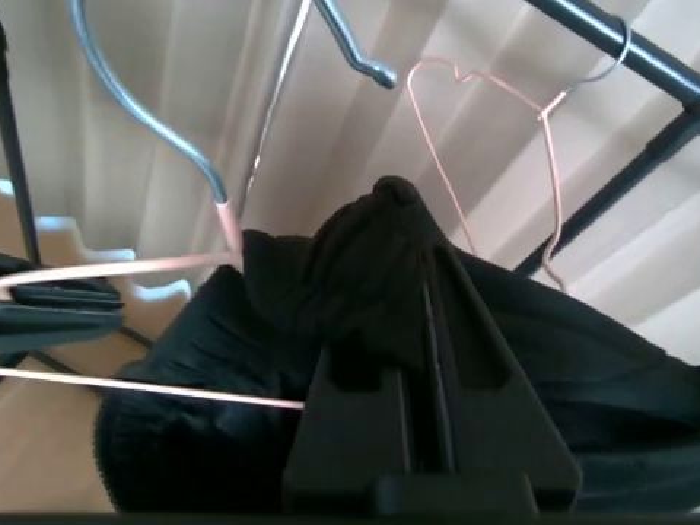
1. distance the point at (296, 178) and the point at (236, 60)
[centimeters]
24.3 centimeters
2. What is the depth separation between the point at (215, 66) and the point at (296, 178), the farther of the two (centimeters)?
15.3 centimeters
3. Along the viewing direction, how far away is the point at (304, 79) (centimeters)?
72.9 centimeters
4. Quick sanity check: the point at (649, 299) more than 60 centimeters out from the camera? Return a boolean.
True
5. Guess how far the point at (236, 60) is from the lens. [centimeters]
73.6 centimeters
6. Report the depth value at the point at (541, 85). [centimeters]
61.3 centimeters
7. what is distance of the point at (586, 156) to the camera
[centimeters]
66.9 centimeters
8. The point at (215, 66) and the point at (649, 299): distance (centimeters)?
83.3 centimeters
